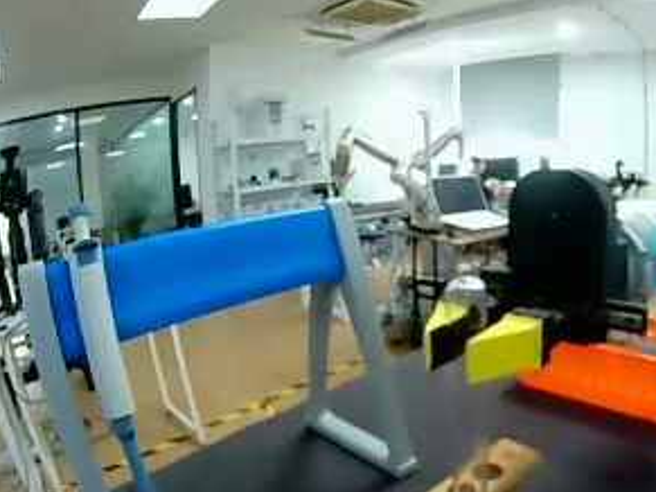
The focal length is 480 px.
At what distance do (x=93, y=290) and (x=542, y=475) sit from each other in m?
0.431

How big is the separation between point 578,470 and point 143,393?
2.615 metres

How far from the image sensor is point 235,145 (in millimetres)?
4604

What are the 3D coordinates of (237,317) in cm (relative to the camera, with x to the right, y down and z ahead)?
(-72.6, 53.6, 375.3)

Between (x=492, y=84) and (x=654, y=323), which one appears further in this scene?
(x=492, y=84)

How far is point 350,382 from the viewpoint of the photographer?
663 millimetres

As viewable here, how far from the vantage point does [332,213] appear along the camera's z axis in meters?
0.449

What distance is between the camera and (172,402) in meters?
2.409

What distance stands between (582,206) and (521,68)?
19.810 ft

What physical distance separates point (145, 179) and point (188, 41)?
1.852 metres

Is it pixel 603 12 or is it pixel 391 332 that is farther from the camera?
pixel 603 12

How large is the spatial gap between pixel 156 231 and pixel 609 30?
216.51 inches

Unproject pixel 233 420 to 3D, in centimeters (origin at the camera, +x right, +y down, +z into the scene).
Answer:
(-47.2, 78.8, 212.3)

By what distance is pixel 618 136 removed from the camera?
4.560 m

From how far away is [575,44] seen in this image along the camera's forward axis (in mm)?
4484

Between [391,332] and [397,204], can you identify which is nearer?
[391,332]

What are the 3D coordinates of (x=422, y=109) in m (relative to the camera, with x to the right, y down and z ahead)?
(0.622, -0.982, 3.274)

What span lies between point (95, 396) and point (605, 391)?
9.362 ft

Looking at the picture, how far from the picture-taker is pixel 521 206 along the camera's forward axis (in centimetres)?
29.0

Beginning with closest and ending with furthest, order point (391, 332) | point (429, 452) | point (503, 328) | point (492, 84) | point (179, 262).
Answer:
point (503, 328)
point (179, 262)
point (429, 452)
point (391, 332)
point (492, 84)

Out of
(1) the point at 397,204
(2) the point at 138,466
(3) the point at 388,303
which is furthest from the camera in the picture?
(1) the point at 397,204

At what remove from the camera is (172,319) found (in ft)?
1.154

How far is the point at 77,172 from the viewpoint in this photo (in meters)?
5.100
